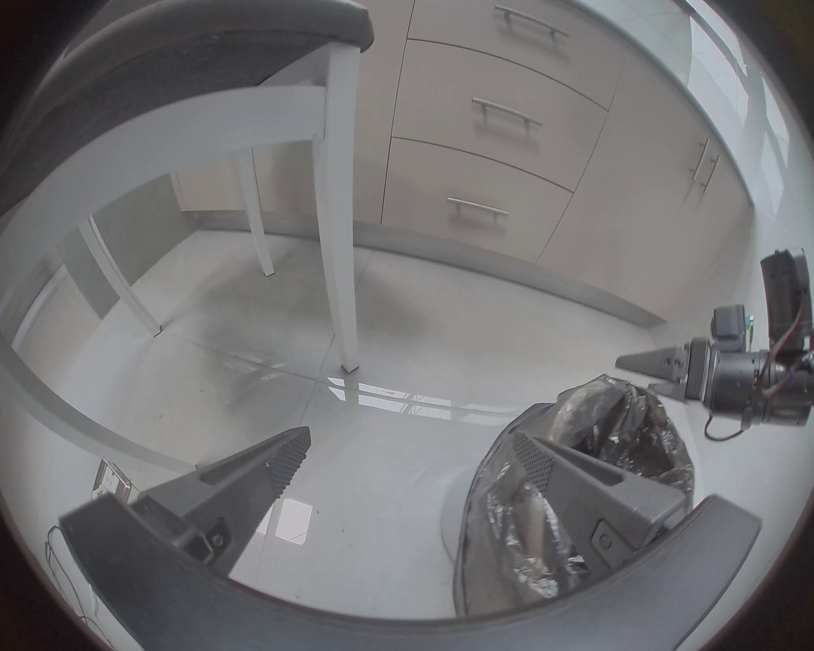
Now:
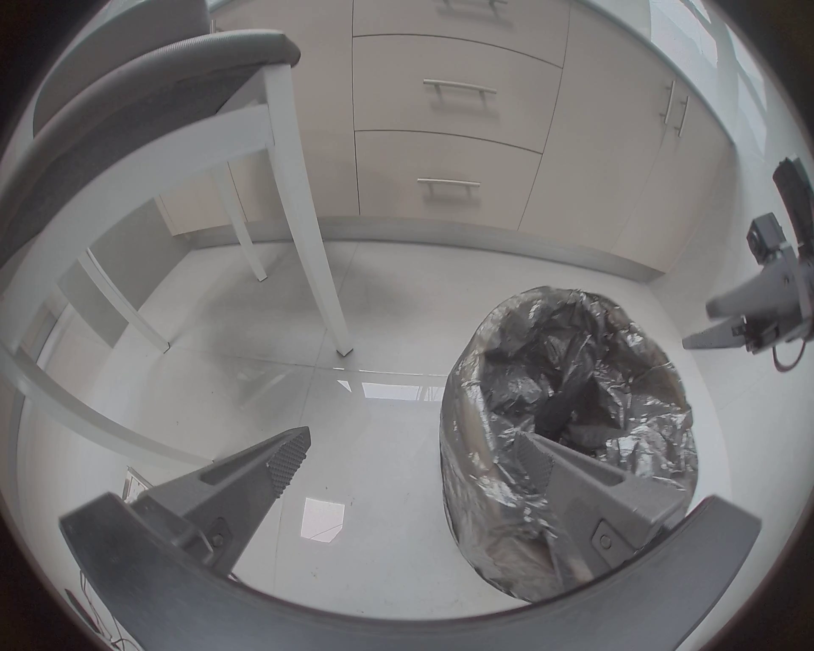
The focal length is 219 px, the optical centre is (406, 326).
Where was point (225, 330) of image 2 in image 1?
[223, 323]
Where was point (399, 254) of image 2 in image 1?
[414, 269]
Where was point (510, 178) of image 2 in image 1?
[538, 212]
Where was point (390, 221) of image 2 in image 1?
[410, 235]
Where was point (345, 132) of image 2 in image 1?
[381, 135]
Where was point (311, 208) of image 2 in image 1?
[349, 217]
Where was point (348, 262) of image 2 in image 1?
[361, 269]
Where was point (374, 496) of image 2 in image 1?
[369, 525]
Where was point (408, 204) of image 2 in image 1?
[432, 221]
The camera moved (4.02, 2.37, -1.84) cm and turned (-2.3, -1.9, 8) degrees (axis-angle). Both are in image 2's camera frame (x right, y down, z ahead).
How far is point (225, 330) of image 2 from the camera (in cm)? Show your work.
Match in image 1: (223, 323)
Lens distortion: too large to triangulate
Depth by eye ~ 43.8 cm
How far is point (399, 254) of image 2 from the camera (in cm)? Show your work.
Match in image 1: (414, 269)
Lens distortion: small
Corrected for the turn = (414, 269) rotated by (2.3, 1.9, -8) degrees = (413, 258)
Parallax in x = 413 - 399 = 14 px
Pixels from centre = 413 - 406 = 7 px
Depth = (focal length * move right - pixels from centre * move ahead) / parallax = (219 * 4.02 - 7 * (-1.84)) / 14 = (880.38 - (-12.88)) / 14 = 893.26 / 14 = 63.8 cm
